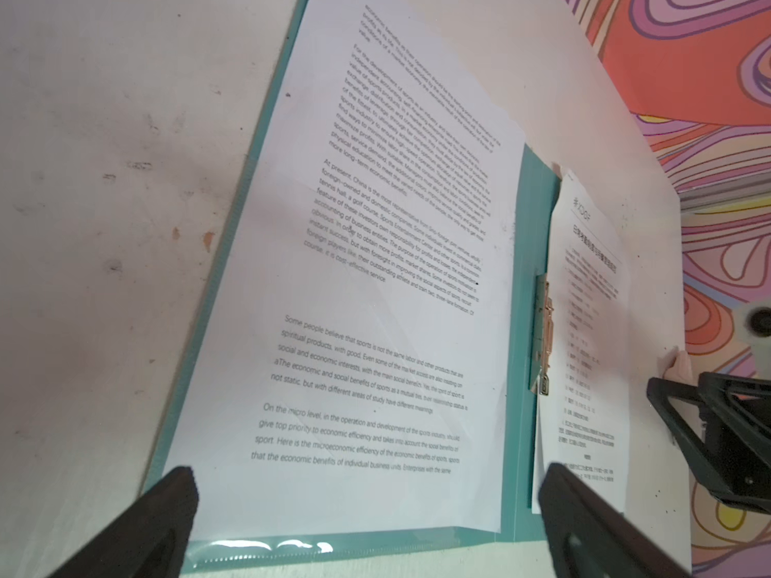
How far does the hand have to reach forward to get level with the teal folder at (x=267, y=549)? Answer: Approximately 0.027 m.
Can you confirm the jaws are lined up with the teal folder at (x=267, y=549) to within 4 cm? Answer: No.
